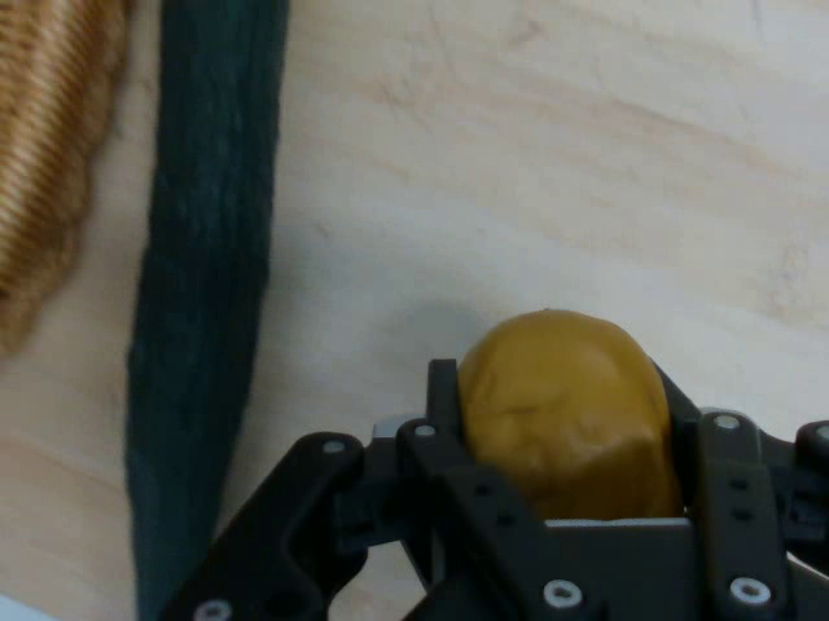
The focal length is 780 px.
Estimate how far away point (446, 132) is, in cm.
24.3
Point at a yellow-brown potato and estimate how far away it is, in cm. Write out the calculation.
Pixel: (560, 415)
Opposite edges: (464, 432), (667, 405)
Apparent size = √((667 − 464)² + (432 − 405)²) = 205 px
Actual size ≈ 4.1 cm
Depth = focal length × actual size ÷ apparent size = 780 × 4.1 ÷ 205 = 15.6 cm
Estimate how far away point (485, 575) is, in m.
0.10
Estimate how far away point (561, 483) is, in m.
0.14
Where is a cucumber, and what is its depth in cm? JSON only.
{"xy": [207, 296], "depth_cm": 21.4}
